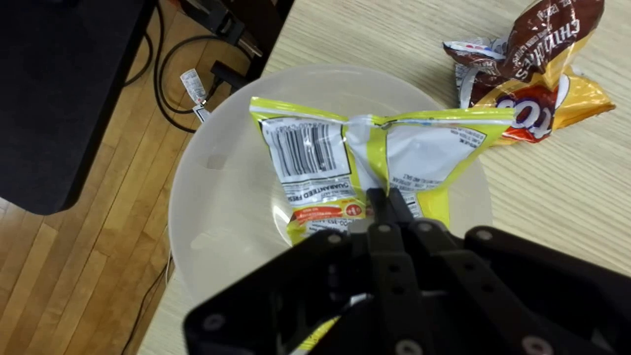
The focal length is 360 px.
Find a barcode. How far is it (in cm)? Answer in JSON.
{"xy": [303, 143], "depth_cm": 16.9}
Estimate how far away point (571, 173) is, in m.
0.30
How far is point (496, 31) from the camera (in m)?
0.29
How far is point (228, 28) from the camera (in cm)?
31.6
